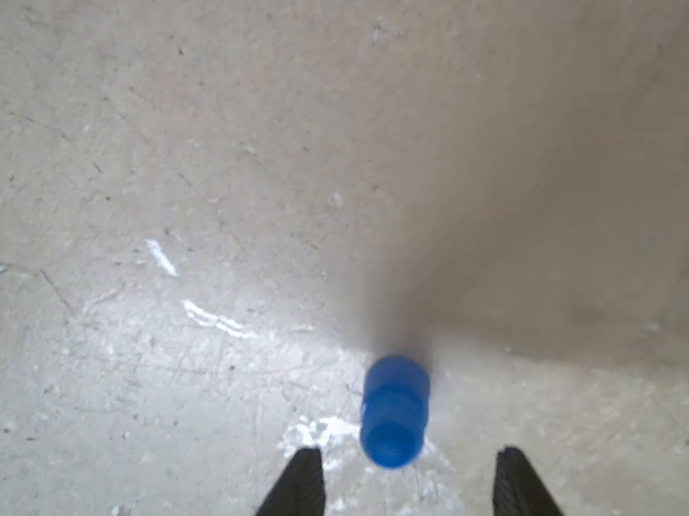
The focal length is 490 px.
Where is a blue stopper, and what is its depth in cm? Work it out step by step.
Position in the image: (397, 378)
Edge pixels: (361, 408), (427, 415)
Size in pixels = √((427 − 361)² + (415 − 408)²) = 66 px
Real size ≈ 1.4 cm
Distance from the camera = focal length × real size ÷ size in pixels = 490 × 1.4 ÷ 66 = 10.4 cm
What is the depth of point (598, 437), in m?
0.121
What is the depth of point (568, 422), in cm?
12.0
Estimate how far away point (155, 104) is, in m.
0.107
